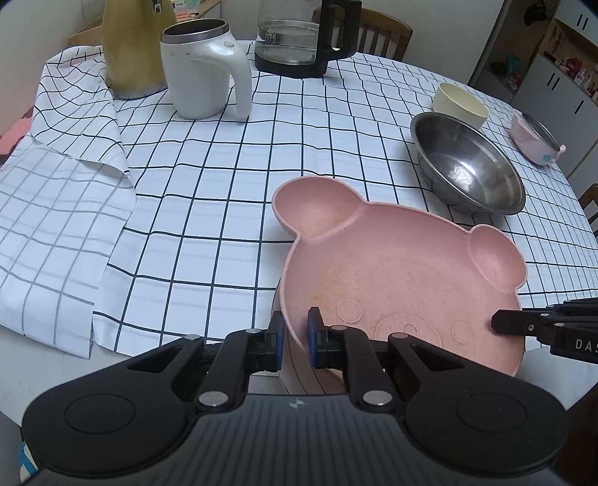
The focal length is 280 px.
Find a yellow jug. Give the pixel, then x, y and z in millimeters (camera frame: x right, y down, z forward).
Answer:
[135,45], at (-248, -312, 289)

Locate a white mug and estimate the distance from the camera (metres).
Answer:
(205, 71), 0.277 metres

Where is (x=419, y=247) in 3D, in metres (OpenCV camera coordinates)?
(0.101, -0.001, 0.214)

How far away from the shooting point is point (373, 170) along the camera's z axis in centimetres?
33.1

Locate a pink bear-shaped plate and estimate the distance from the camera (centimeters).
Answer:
[395, 269], 20.6 centimeters

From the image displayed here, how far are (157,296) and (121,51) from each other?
0.390 m

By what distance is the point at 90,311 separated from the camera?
0.186 metres

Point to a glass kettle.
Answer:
(299,37)

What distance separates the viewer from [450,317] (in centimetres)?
18.8

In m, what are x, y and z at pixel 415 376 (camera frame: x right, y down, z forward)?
(0.032, 0.035, 0.065)

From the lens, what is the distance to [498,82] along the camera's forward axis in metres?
1.936

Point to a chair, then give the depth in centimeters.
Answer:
(385, 33), 94.4 centimeters

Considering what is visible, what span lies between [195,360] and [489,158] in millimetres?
457

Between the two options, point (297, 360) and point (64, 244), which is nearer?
point (297, 360)

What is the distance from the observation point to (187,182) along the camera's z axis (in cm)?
28.9

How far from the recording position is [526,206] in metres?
0.354

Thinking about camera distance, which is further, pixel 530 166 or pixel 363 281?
pixel 530 166

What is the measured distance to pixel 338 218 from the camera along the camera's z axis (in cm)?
21.0

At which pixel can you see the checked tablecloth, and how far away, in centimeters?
(209,209), 27.5 centimeters

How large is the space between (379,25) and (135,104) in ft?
3.617

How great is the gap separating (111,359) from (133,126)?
1.058 ft

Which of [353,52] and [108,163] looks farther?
[353,52]

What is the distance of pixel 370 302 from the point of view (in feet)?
0.618
